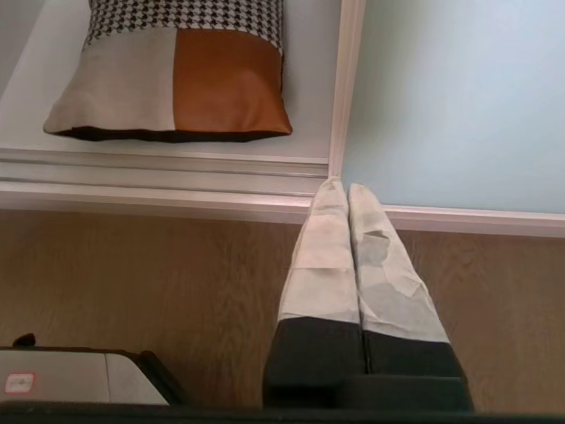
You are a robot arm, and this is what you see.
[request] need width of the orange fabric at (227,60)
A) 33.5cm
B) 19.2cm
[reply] B
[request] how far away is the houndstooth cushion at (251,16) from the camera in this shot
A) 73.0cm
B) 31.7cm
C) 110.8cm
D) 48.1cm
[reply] A
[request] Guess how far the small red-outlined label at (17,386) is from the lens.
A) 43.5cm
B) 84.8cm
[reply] A
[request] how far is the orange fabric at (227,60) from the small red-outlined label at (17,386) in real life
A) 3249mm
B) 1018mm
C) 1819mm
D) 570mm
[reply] D
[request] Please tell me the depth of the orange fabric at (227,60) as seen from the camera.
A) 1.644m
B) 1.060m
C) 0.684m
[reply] C
